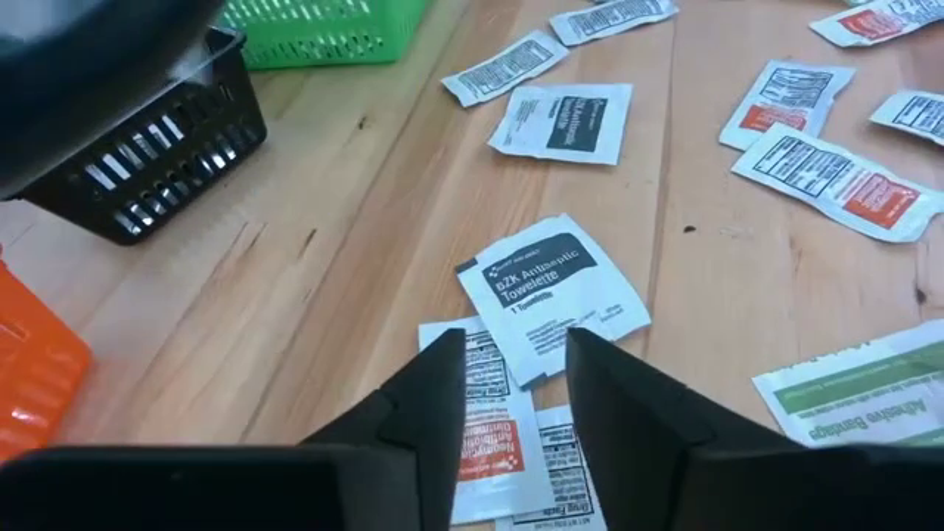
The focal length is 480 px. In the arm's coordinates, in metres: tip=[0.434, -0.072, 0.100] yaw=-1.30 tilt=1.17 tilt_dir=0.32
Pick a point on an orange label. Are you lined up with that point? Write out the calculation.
Orange label: pixel (493, 457)
Going straight down, the gripper lands at: (526, 442)
Error right in the image ~ -0.010 m
Error up in the image ~ -0.003 m
Image right, in the arm's axes = (cos(yaw), sin(yaw)) = (cos(-1.30), sin(-1.30)) = (0.267, -0.964)
Image up, in the arm's axes = (-sin(yaw), cos(yaw)) = (0.964, 0.267)
Move = error right * image right + error up * image up = -0.010 * (0.267, -0.964) + (-0.003) * (0.964, 0.267) = (-0.006, 0.009) m
New position = tip + move = (0.434, -0.072) + (-0.006, 0.009) = (0.428, -0.063) m
Length of the move = sqrt((-0.006)**2 + 0.009**2) = 0.011 m
Lined up (within 0.02 m)? 0.011 < 0.02, so yes
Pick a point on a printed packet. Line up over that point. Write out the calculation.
Printed packet: pixel (791, 96)
Going straight down, the gripper lands at: (526, 442)
Error right in the image ~ 0.123 m
Error up in the image ~ 0.130 m
Image right, in the arm's axes = (cos(yaw), sin(yaw)) = (cos(-1.30), sin(-1.30)) = (0.267, -0.964)
Image up, in the arm's axes = (-sin(yaw), cos(yaw)) = (0.964, 0.267)
Move = error right * image right + error up * image up = 0.123 * (0.267, -0.964) + 0.130 * (0.964, 0.267) = (0.158, -0.084) m
New position = tip + move = (0.434, -0.072) + (0.158, -0.084) = (0.592, -0.156) m
Length of the move = sqrt(0.158**2 + (-0.084)**2) = 0.179 m
Lined up to begin with (within 0.02 m)? 0.179 >= 0.02, so no
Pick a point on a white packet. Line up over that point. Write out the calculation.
White packet: pixel (882, 205)
Going straight down, the gripper lands at: (526, 442)
Error right in the image ~ 0.127 m
Error up in the image ~ 0.066 m
Image right, in the arm's axes = (cos(yaw), sin(yaw)) = (cos(-1.30), sin(-1.30)) = (0.267, -0.964)
Image up, in the arm's axes = (-sin(yaw), cos(yaw)) = (0.964, 0.267)
Move = error right * image right + error up * image up = 0.127 * (0.267, -0.964) + 0.066 * (0.964, 0.267) = (0.098, -0.105) m
New position = tip + move = (0.434, -0.072) + (0.098, -0.105) = (0.532, -0.177) m
Length of the move = sqrt(0.098**2 + (-0.105)**2) = 0.144 m
Lined up to begin with (within 0.02 m)? 0.144 >= 0.02, so no
